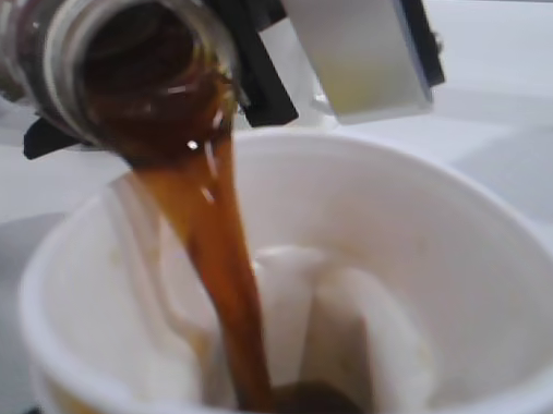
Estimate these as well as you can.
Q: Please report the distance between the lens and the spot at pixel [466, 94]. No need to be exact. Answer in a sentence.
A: From where the picture was taken, the spot at pixel [466, 94] is about 37 centimetres away.
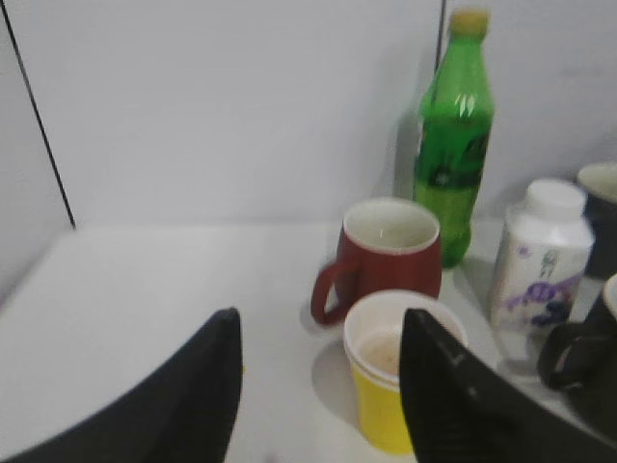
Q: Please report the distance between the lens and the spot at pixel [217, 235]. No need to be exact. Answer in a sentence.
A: From where the picture was taken, the spot at pixel [217, 235] is about 55 centimetres away.
